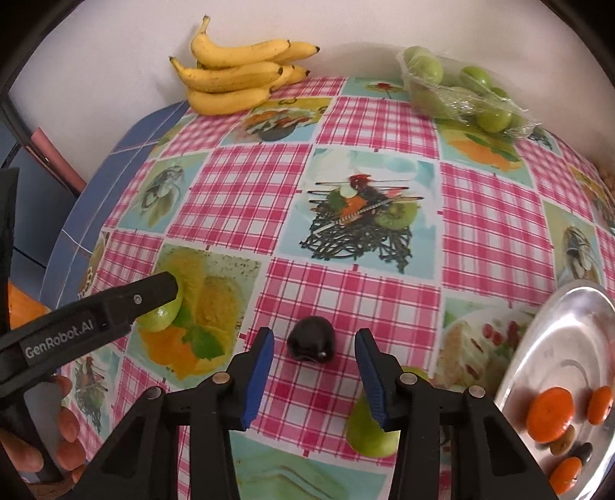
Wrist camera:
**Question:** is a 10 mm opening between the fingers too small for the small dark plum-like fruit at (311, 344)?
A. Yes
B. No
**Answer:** A. Yes

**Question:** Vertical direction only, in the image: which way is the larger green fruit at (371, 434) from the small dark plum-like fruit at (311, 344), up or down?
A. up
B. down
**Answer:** B. down

